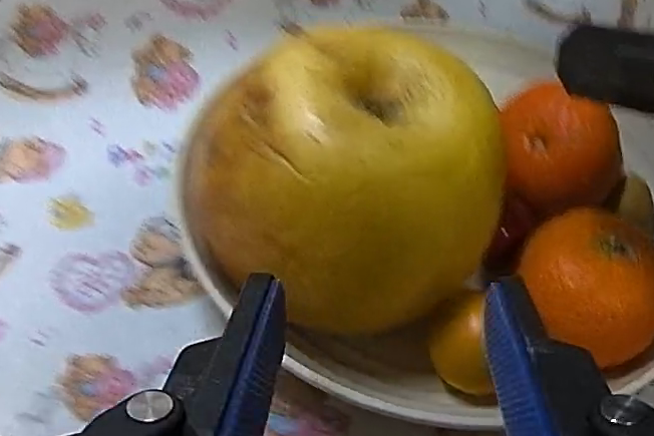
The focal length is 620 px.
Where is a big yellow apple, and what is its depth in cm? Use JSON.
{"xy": [345, 165], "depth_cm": 14.1}
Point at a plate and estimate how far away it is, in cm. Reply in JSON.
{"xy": [379, 374], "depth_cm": 17.0}
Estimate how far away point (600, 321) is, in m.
0.156
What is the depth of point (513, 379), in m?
0.094
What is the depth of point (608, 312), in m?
0.156
